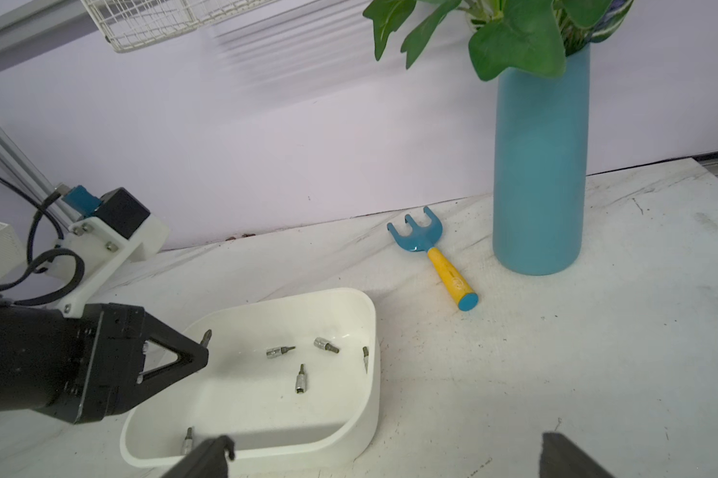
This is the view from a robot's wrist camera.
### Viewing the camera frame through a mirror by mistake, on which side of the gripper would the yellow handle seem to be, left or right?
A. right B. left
B

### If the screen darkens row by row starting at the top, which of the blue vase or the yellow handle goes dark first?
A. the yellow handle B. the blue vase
B

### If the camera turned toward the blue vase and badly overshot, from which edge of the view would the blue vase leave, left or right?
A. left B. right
A

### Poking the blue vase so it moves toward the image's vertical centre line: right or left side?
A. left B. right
B

